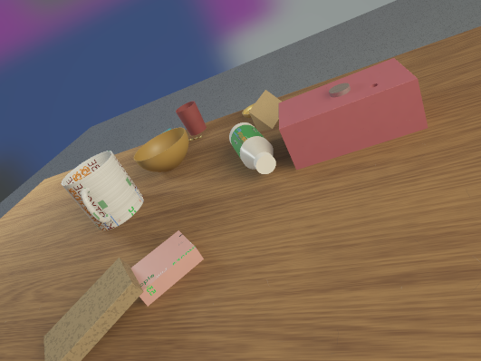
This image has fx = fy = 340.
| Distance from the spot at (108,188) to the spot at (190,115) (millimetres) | 289 mm |
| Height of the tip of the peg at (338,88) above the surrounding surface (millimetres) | 6 mm |
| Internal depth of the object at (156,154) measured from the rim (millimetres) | 47 mm |
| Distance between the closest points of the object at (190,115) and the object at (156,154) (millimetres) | 60 mm |
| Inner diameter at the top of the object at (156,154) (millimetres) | 118 mm |
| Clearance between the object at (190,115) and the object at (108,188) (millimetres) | 212 mm |
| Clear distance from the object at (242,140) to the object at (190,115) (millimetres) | 212 mm |
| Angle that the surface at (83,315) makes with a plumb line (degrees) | 79° |
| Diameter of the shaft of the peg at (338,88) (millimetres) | 28 mm |
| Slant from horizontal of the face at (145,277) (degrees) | 0° |
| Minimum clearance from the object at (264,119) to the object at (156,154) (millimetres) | 137 mm |
